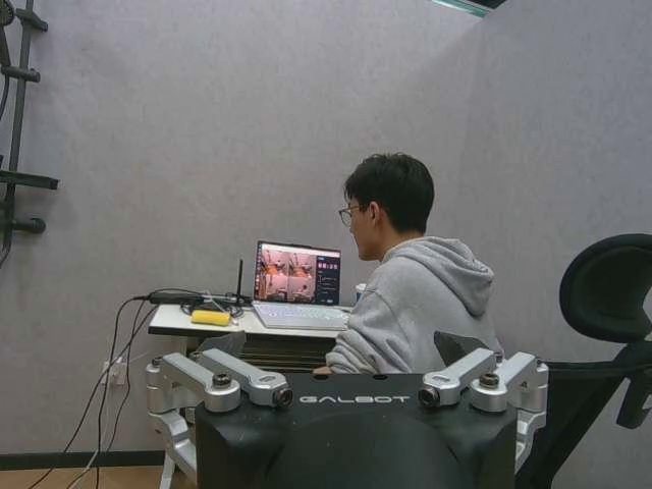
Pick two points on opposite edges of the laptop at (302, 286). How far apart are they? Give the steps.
Actual size ~ 33.6 cm
Edge pixels: (255, 283), (338, 289)
Size in the image = sqrt((338 - 255)**2 + (289 - 283)**2) = 83 px
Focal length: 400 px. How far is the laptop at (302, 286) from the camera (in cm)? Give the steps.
Distance = focal length * actual size / size in the image = 400 * 33.6 / 83 = 161.9 cm
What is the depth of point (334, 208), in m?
1.752
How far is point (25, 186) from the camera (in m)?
1.448
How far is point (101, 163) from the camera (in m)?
1.508
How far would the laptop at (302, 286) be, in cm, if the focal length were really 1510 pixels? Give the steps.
Distance = focal length * actual size / size in the image = 1510 * 33.6 / 83 = 611.3 cm
